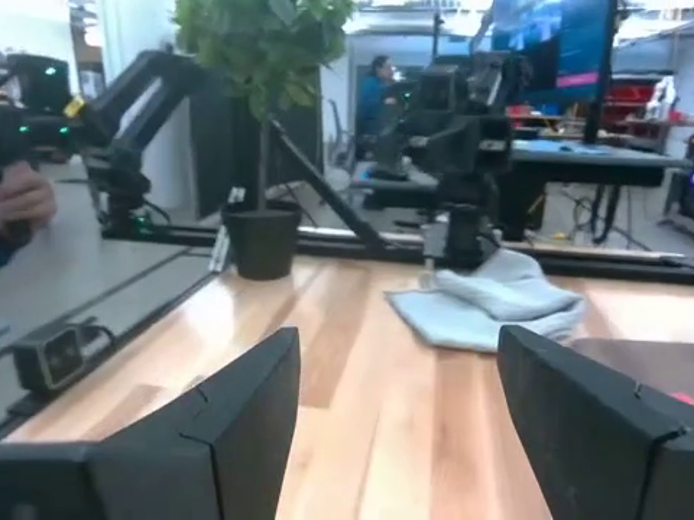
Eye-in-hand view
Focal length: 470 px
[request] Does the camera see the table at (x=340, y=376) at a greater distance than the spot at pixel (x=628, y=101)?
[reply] no
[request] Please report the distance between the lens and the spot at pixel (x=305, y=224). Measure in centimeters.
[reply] 83.4 centimeters
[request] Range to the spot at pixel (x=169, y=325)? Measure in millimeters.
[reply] 539 millimeters
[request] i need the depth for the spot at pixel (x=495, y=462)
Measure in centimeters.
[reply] 34.2 centimeters
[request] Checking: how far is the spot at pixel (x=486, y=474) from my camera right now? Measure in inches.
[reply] 13.0 inches
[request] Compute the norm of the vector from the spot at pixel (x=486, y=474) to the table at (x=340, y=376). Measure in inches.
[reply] 6.4 inches
